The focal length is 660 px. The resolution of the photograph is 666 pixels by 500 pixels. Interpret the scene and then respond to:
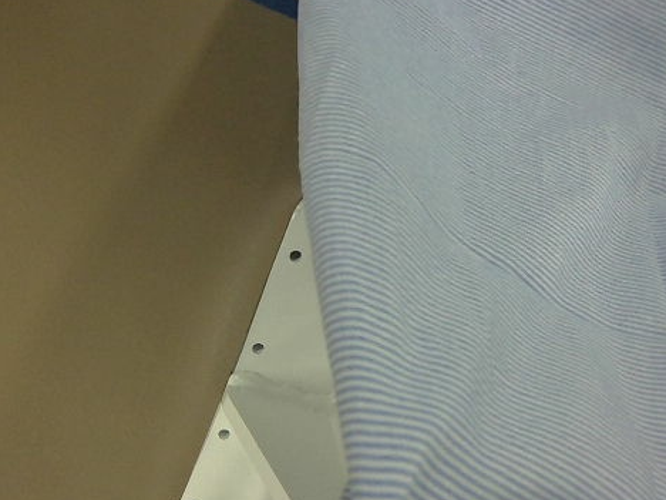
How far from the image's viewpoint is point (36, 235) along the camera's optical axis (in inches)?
13.30

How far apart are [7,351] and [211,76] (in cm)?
18.4

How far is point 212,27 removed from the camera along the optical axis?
320mm

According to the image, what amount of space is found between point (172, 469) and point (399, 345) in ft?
0.854

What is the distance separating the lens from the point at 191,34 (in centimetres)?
31.9

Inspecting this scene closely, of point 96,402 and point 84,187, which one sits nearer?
point 84,187

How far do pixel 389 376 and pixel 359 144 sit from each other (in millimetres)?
71

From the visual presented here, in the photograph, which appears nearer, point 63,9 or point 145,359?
point 63,9

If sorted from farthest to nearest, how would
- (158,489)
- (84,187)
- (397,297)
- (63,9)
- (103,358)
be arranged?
(158,489) → (103,358) → (84,187) → (63,9) → (397,297)

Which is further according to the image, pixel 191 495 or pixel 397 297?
pixel 191 495

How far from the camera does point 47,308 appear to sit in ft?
1.149

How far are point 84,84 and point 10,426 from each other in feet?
0.637

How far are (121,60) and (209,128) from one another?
5.3 cm

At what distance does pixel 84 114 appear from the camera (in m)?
0.324

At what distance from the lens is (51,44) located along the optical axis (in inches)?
12.30

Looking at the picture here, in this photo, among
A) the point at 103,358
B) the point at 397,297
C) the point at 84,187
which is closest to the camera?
the point at 397,297

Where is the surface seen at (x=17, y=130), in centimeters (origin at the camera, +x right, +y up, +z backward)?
(-15.5, 5.9, -32.1)

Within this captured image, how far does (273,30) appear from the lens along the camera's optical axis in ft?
1.065

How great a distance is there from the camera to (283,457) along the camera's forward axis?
0.337 metres

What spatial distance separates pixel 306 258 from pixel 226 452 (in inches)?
5.12

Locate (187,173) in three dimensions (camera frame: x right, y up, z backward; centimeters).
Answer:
(-7.6, 4.0, -34.0)

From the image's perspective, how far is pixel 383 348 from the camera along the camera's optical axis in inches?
6.80

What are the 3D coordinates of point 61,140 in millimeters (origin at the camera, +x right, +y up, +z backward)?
(-135, 55, -326)
